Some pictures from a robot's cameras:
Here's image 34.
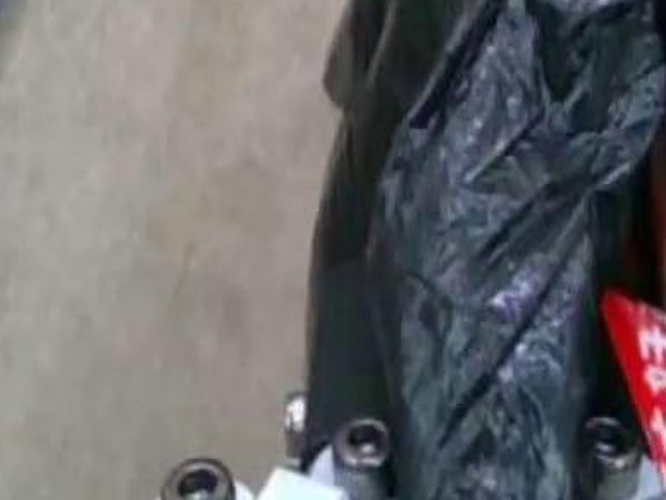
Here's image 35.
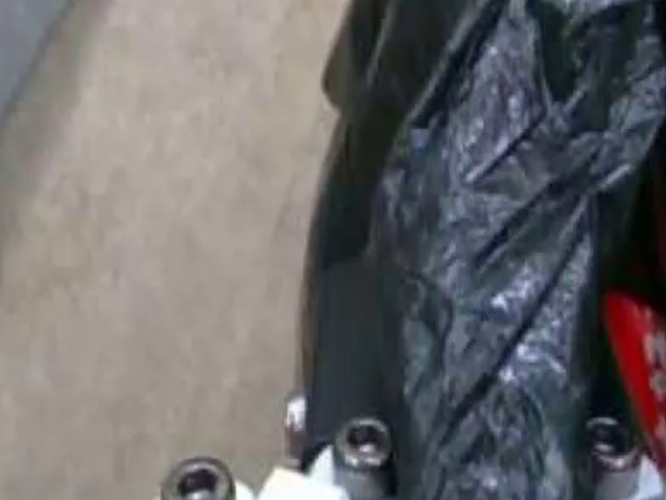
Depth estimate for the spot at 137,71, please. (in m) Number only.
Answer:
0.547
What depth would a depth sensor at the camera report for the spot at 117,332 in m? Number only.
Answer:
0.482
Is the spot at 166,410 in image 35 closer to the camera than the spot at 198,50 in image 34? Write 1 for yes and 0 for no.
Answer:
1
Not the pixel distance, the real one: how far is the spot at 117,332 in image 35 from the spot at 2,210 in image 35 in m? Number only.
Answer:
0.100
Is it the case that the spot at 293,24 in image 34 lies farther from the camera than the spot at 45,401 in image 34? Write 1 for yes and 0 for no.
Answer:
1
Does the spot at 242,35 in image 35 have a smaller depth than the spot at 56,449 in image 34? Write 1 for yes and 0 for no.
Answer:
0
